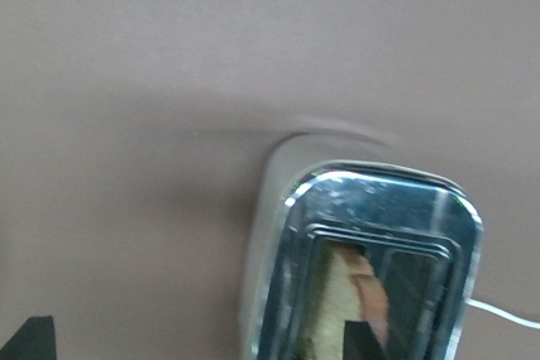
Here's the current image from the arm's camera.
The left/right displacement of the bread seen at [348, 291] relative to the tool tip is 8.9cm to the right.
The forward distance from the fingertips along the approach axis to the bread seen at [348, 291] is 16.6cm.
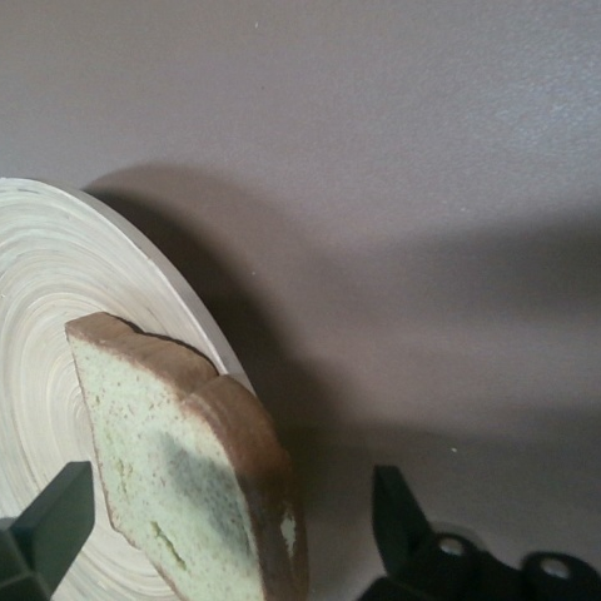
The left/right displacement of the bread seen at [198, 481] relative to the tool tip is 1.4cm to the left.
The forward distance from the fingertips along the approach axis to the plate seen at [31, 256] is 10.2cm.
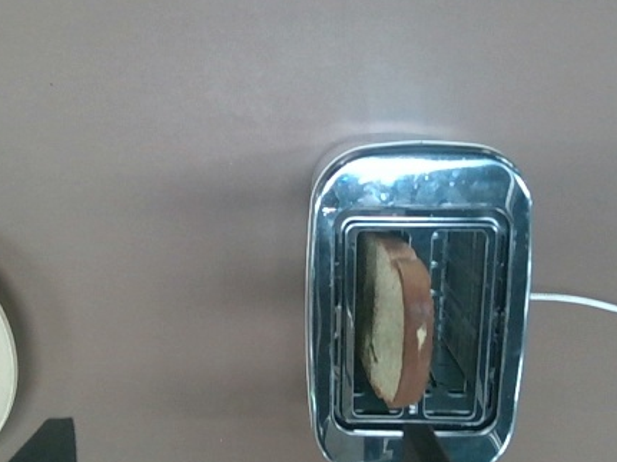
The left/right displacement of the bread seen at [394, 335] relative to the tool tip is 8.5cm to the right.
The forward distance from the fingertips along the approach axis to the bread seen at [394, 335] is 18.9cm.
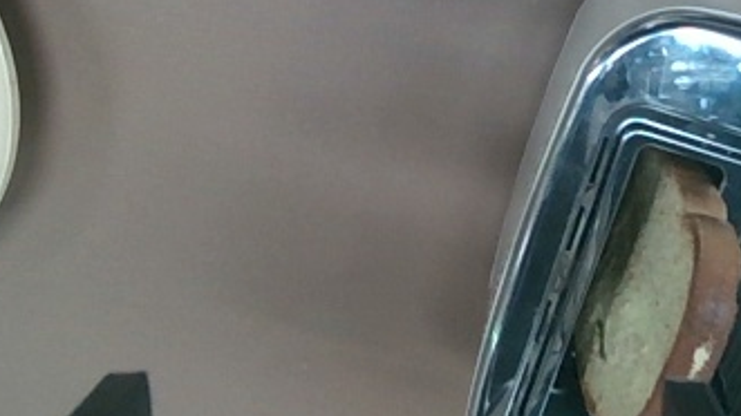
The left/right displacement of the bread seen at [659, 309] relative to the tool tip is 8.3cm to the right.
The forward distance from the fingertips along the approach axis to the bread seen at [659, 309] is 15.9cm.
